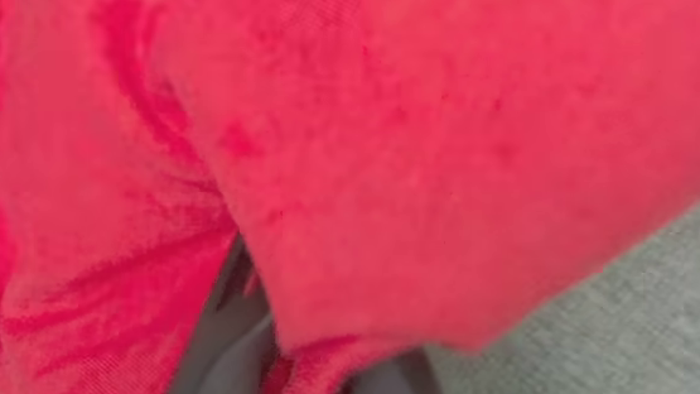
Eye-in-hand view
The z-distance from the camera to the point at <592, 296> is 12.5 centimeters.
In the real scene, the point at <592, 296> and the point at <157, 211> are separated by 8.8 centimeters, point to point.
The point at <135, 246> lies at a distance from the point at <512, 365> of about 8.0 centimeters.
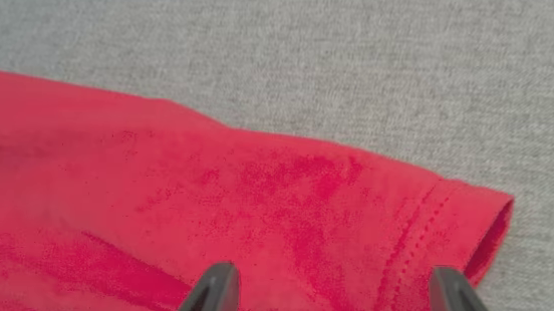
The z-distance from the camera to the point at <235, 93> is 18.9 centimeters.
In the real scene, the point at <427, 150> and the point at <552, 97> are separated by 4.0 centimeters, point to point.
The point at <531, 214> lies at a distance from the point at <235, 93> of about 11.0 centimeters.
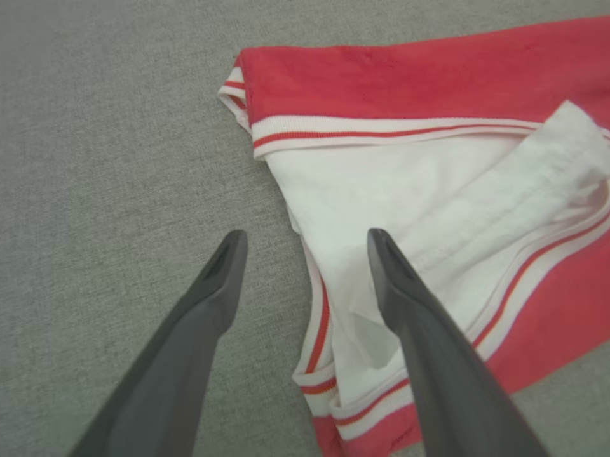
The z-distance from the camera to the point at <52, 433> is 12.4 centimeters.
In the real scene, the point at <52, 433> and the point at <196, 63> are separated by 19.3 centimeters, point to point.
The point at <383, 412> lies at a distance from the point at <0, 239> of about 19.4 centimeters.
